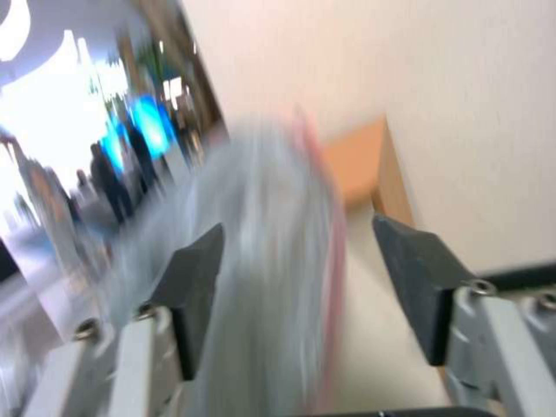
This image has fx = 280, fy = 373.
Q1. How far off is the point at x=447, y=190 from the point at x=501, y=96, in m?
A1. 0.195 meters

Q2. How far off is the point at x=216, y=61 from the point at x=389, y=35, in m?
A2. 0.468 meters

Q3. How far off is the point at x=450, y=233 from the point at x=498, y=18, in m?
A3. 0.391 meters

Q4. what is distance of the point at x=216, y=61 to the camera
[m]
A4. 0.814 meters

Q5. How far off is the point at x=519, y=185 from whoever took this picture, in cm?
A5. 67.1 centimeters

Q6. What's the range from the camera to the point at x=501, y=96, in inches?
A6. 24.5 inches

